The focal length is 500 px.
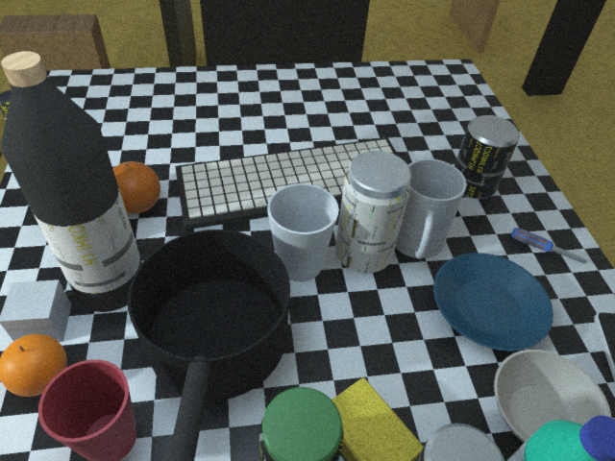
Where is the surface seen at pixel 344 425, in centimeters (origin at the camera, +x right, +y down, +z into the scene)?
(3.7, 19.3, 49.9)

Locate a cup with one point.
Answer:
(89,410)

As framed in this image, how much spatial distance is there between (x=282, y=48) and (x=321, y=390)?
50.48 inches

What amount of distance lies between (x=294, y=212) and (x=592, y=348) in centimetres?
40.5

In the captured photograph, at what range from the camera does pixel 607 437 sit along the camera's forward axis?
0.36 m

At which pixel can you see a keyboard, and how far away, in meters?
[259,178], 0.777 meters

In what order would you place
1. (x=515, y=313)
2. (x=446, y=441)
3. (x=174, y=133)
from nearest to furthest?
(x=446, y=441), (x=515, y=313), (x=174, y=133)

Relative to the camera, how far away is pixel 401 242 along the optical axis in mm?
697

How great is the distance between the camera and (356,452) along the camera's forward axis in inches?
18.99

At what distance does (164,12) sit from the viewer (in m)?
1.81

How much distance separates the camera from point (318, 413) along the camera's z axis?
40.8 cm

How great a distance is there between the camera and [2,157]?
2.14 metres

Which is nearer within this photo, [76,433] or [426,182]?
[76,433]

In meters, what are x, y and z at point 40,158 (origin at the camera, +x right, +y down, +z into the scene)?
(-0.235, -0.063, 0.446)

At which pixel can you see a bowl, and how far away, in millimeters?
(545, 392), 572 millimeters

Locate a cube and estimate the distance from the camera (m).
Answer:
(36, 309), 0.558 m

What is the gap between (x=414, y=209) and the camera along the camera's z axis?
2.112ft

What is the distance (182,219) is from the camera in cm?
73.0

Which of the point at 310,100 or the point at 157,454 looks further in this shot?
the point at 310,100

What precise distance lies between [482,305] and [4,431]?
563 mm

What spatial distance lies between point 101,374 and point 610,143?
2.60m
